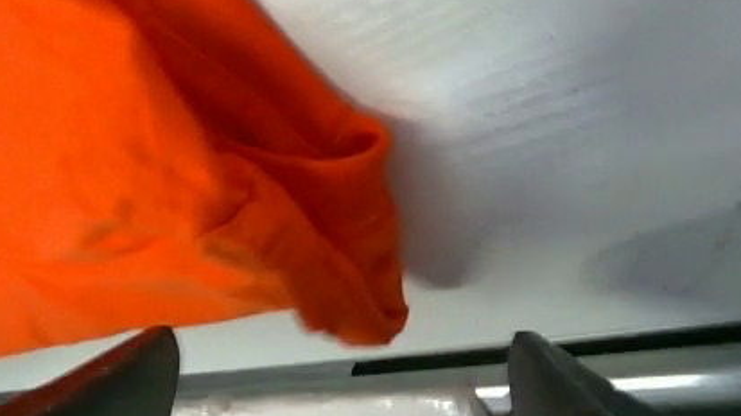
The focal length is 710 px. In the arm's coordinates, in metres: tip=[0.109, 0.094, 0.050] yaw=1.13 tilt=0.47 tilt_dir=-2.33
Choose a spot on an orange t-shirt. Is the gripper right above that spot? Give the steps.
Orange t-shirt: pixel (54, 137)
Where the gripper would land: (390, 271)
Gap right in the picture ≈ -0.089 m
Gap up in the picture ≈ 0.019 m
Picture right, in the arm's axes = (cos(yaw), sin(yaw)) = (cos(1.13), sin(1.13)) = (0.427, 0.904)
Picture up, in the arm's axes = (-sin(yaw), cos(yaw)) = (-0.904, 0.427)
Move = gap right × picture right + gap up × picture up = -0.089 × (0.427, 0.904) + 0.019 × (-0.904, 0.427) = (-0.055, -0.072) m
Target = tip + move = (0.109, 0.094) + (-0.055, -0.072) = (0.054, 0.022) m
Distance to move = √((-0.055)² + (-0.072)²) = 0.091 m
Lined up (within 0.02 m)? 0.091 ≥ 0.02, so no
